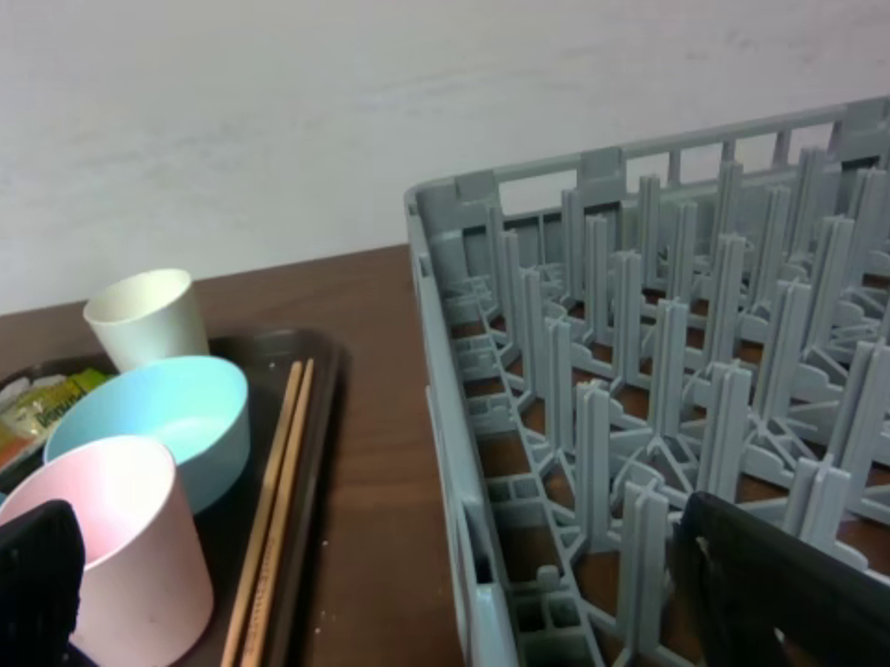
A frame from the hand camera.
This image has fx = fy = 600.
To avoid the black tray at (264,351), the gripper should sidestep right.
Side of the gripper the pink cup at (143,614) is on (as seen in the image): left
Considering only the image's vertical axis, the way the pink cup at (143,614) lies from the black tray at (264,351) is down.
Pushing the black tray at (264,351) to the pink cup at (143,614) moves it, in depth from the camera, closer
